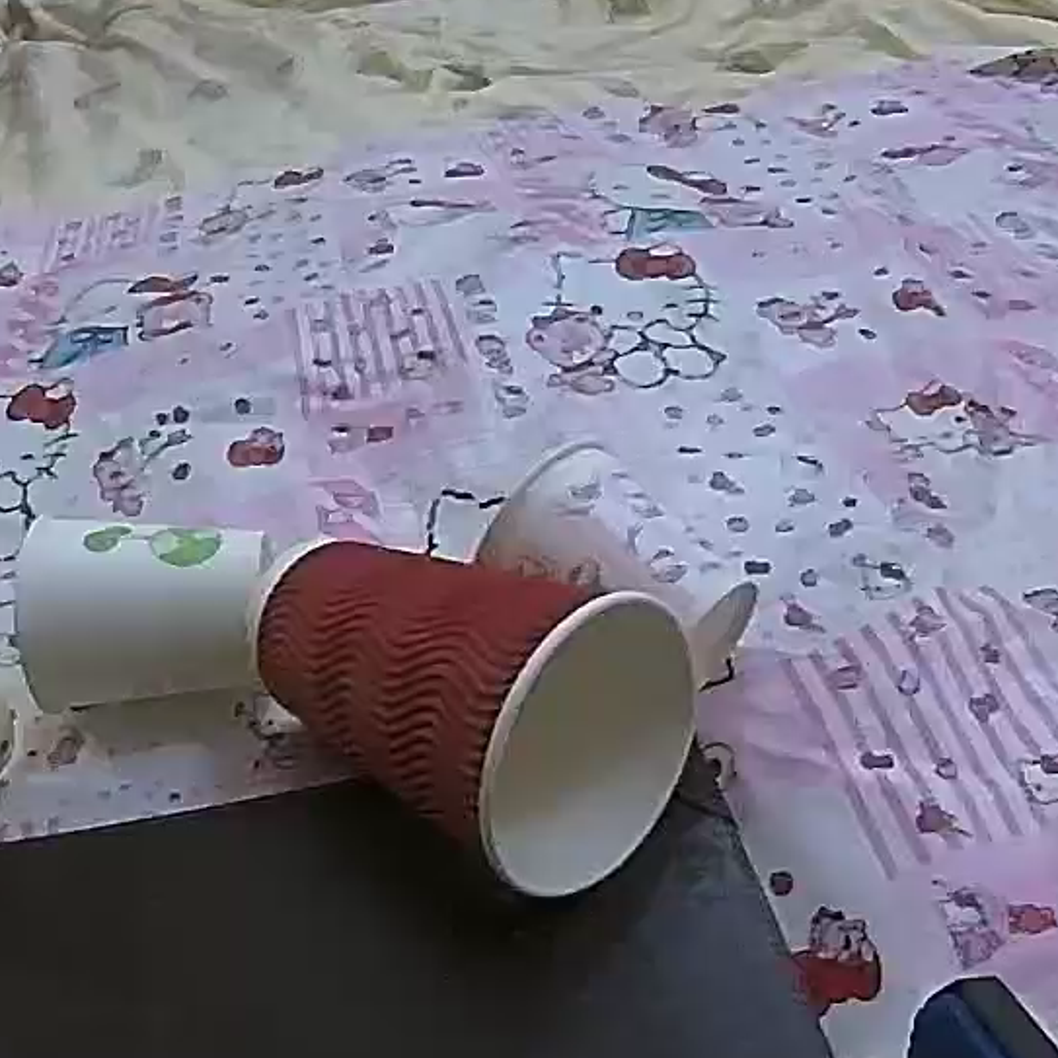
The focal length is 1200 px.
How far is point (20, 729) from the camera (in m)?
0.430
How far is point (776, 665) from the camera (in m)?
0.382
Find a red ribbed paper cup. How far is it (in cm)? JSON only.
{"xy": [523, 712], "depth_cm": 29.3}
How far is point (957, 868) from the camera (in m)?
0.303
